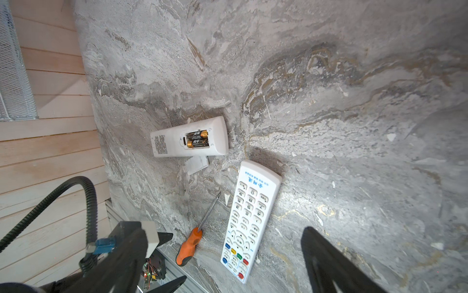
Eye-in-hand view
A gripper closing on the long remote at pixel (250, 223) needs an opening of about 5.0 centimeters.
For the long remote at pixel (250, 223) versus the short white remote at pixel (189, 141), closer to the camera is the long remote.
